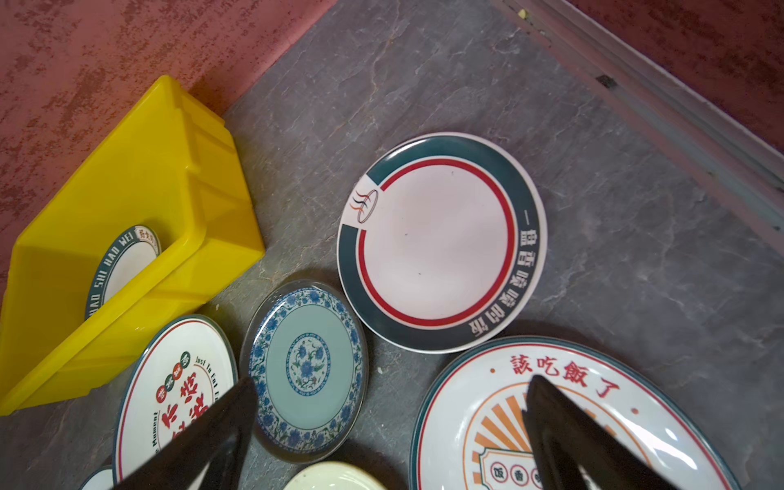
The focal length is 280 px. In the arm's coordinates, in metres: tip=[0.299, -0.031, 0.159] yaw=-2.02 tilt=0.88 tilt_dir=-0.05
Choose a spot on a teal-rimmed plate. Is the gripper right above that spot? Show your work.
Teal-rimmed plate: at (442, 233)
Spot straight below the gripper: (457, 363)
Error right in the image ≈ -0.008 m
Error up in the image ≈ 0.102 m
Image right, in the arm's axes = (cos(yaw), sin(yaw)) = (cos(-2.02), sin(-2.02)) = (-0.434, -0.901)
Image up, in the arm's axes = (-sin(yaw), cos(yaw)) = (0.901, -0.434)
Move = error right × image right + error up × image up = -0.008 × (-0.434, -0.901) + 0.102 × (0.901, -0.434) = (0.095, -0.037) m
Target = tip + move = (0.299, -0.031) + (0.095, -0.037) = (0.394, -0.068) m
Distance to move = √(0.095² + (-0.037)²) = 0.102 m
Lined up (within 0.02 m)? 0.102 ≥ 0.02, so no
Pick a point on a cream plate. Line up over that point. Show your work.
Cream plate: at (469, 444)
Spot straight below the gripper: (457, 363)
Error right in the image ≈ 0.002 m
Error up in the image ≈ -0.052 m
Image right, in the arm's axes = (cos(yaw), sin(yaw)) = (cos(-2.02), sin(-2.02)) = (-0.434, -0.901)
Image up, in the arm's axes = (-sin(yaw), cos(yaw)) = (0.901, -0.434)
Move = error right × image right + error up × image up = 0.002 × (-0.434, -0.901) + (-0.052) × (0.901, -0.434) = (-0.048, 0.021) m
Target = tip + move = (0.299, -0.031) + (-0.048, 0.021) = (0.251, -0.010) m
Distance to move = √((-0.048)² + 0.021²) = 0.052 m
Lined up before moving (within 0.02 m)? 0.052 ≥ 0.02, so no
